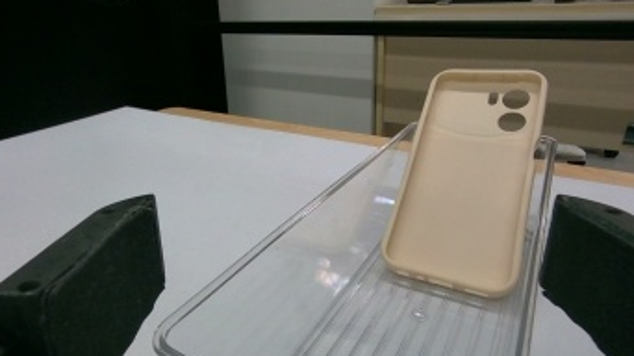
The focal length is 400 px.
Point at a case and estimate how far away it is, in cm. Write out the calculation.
Position in the image: (464, 184)
Opposite edges: (407, 168), (530, 187)
Span in the image = √((530 − 407)² + (187 − 168)²) = 124 px
Physical span ≈ 7.8 cm
Distance = focal length × physical span / span in the image = 400 × 7.8 / 124 = 25.2 cm
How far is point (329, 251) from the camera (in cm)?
22.3
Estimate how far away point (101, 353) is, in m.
0.07
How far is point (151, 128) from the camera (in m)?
0.58
